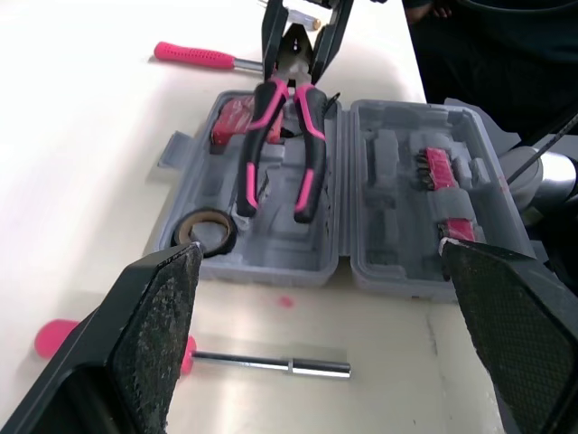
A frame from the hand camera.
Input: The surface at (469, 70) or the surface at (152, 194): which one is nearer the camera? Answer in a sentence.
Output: It's the surface at (152, 194).
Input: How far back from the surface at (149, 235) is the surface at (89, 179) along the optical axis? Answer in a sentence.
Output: The surface at (89, 179) is 3.7cm farther back.
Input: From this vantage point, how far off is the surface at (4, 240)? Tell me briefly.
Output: About 24.7cm from the camera.
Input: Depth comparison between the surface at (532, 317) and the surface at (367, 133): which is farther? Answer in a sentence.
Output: It would be the surface at (367, 133).
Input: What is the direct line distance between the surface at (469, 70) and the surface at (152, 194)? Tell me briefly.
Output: Approximately 81.3cm.
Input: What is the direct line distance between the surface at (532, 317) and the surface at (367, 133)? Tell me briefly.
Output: roughly 26.9cm
